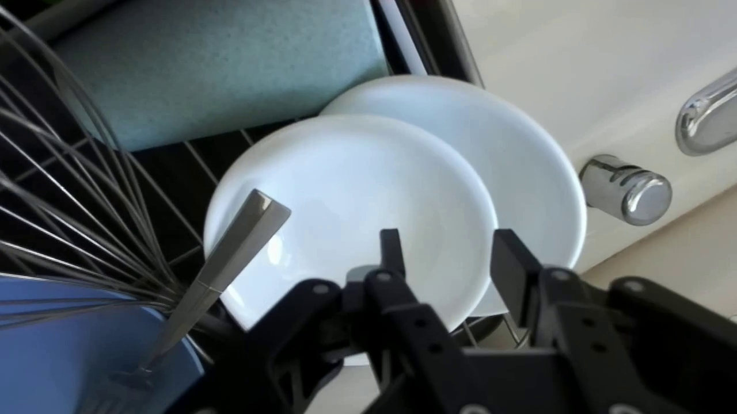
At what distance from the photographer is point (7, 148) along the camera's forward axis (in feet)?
0.74

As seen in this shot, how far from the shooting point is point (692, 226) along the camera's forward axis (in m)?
0.39

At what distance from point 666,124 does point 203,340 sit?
394mm

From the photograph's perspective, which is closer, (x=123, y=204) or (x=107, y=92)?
(x=107, y=92)

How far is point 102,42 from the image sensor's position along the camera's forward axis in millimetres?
156

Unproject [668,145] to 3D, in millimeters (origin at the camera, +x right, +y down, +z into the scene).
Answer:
(254, -55, 361)

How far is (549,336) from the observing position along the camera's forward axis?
0.11 m

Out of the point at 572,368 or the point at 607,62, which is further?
the point at 607,62

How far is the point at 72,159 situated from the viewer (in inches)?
9.23

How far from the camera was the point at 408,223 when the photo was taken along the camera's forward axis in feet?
0.66

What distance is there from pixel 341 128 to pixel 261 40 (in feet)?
0.14

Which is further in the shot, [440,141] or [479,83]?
[479,83]

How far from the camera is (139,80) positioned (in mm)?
162

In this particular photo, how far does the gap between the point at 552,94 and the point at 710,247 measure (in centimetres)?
19.9

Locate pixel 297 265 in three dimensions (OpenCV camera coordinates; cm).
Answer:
(-3.7, 2.9, 21.6)

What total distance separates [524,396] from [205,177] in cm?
22.8

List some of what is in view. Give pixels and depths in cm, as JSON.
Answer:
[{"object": "metal whisk", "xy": [86, 200], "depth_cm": 24.3}, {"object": "fork", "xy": [231, 253], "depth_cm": 18.9}]

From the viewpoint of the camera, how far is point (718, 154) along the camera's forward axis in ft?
1.23
